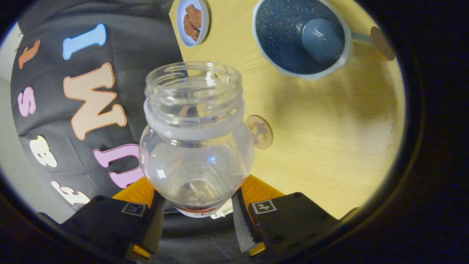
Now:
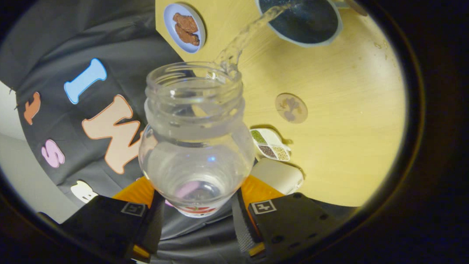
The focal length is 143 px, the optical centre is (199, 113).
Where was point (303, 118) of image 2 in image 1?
[266, 146]
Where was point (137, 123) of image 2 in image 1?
[113, 94]
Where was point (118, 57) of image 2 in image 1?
[123, 28]
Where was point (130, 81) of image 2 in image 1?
[124, 54]
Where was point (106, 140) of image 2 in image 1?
[79, 103]
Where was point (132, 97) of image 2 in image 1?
[120, 69]
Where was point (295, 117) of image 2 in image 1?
[258, 142]
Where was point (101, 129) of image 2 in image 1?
[79, 90]
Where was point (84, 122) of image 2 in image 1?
[66, 79]
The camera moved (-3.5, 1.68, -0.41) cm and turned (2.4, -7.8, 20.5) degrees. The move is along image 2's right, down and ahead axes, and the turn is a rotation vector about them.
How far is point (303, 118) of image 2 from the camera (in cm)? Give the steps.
Match in image 1: (266, 146)
Lens distortion: too large to triangulate
Depth ~ 25.8 cm
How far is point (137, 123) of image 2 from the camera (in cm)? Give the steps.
Match in image 1: (113, 94)
Lens distortion: too large to triangulate
Depth ~ 63.7 cm
